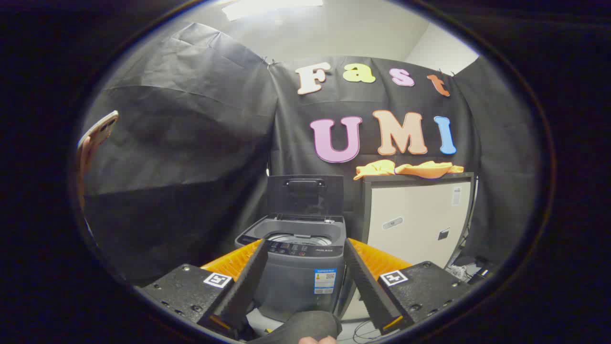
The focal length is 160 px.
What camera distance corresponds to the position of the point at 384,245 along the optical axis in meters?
0.347

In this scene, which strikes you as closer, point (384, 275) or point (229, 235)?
point (384, 275)

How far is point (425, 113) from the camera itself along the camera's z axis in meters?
0.719

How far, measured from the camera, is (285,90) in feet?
2.961

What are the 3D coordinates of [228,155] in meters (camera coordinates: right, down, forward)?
(-0.333, -0.105, 0.579)

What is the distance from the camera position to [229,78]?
0.513 meters

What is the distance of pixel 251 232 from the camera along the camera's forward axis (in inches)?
21.01

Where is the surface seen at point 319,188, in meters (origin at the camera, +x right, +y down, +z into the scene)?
(0.043, 0.053, 0.675)

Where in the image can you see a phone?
[98,134]

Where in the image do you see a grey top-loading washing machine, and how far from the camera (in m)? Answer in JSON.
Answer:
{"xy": [301, 267], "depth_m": 0.377}

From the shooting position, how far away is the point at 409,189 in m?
0.328

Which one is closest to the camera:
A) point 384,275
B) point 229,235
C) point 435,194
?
point 384,275

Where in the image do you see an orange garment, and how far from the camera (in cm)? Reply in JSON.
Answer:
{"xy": [409, 169], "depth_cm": 31.6}

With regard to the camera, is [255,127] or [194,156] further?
[255,127]

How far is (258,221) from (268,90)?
88.3 cm

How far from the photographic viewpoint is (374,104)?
0.797 m

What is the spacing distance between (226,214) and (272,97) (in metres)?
0.819

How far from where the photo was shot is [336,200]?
2.186 feet

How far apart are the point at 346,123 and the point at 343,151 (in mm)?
190

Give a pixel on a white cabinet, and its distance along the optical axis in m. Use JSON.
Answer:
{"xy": [415, 220], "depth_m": 0.327}

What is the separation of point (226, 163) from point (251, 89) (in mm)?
498
